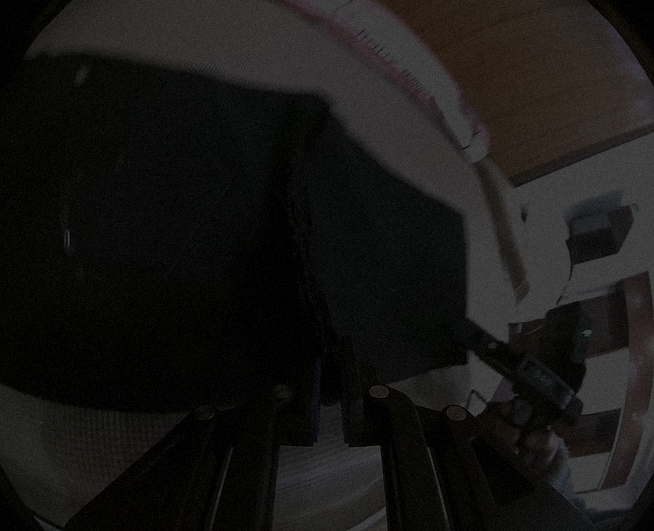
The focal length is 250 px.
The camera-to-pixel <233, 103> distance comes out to 5.6 in.
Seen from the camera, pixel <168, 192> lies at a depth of 4.3 in.
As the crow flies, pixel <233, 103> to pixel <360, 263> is 6.2 in.
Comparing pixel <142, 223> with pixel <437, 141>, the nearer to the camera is pixel <142, 223>.
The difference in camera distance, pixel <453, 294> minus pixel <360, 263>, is 3.2 in.
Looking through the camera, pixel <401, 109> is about 14.5 in away.
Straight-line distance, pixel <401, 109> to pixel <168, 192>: 16.7 in.
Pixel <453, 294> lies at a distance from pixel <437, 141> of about 14.3 in.
